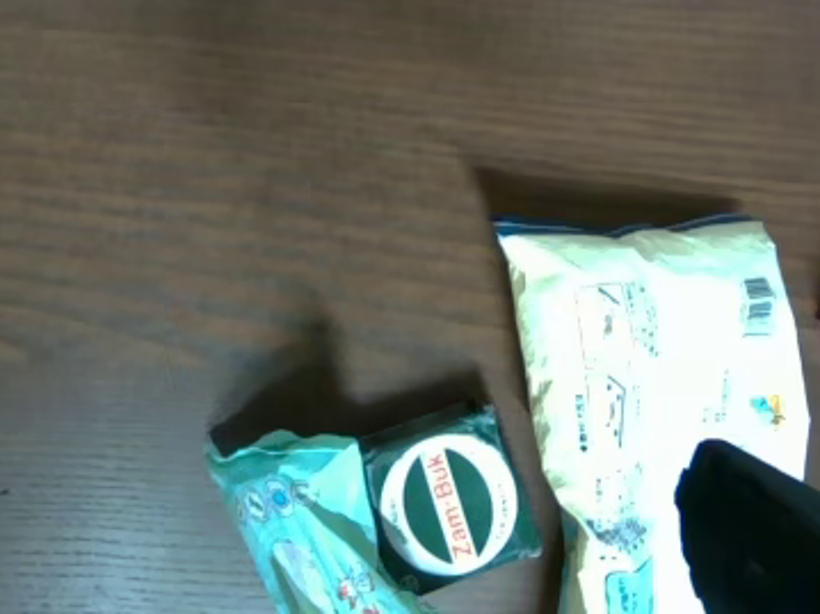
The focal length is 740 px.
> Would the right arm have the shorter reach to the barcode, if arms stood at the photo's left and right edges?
Yes.
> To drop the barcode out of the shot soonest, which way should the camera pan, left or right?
Left.
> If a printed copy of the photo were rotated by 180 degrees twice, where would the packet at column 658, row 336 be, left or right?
Right.
